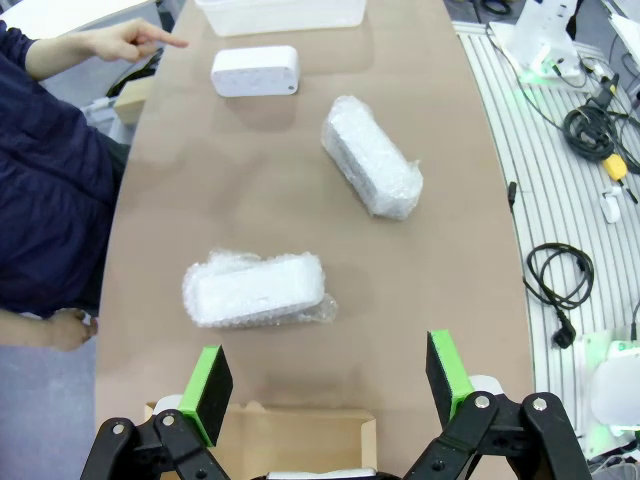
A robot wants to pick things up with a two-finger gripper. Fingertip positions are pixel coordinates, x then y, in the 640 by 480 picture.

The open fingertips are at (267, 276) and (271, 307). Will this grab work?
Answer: No

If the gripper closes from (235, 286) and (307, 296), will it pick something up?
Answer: No

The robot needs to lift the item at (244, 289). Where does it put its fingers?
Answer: [[255, 331], [256, 254]]

